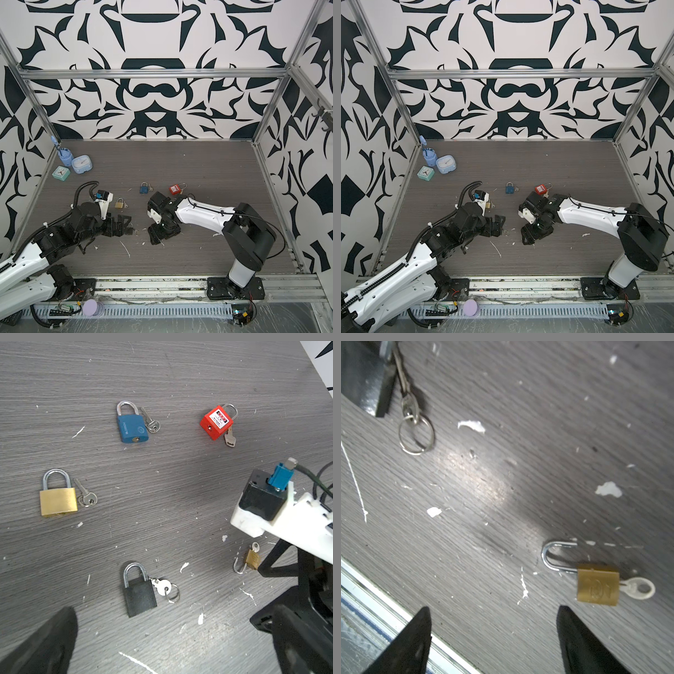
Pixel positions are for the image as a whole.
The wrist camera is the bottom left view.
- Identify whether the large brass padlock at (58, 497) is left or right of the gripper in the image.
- Left
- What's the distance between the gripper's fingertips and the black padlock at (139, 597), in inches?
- About 5.3 inches
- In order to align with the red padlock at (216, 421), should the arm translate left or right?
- Right
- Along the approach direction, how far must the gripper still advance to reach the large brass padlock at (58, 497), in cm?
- About 14.2 centimeters
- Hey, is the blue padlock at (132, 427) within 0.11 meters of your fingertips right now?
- No
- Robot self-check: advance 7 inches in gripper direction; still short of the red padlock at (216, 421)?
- Yes
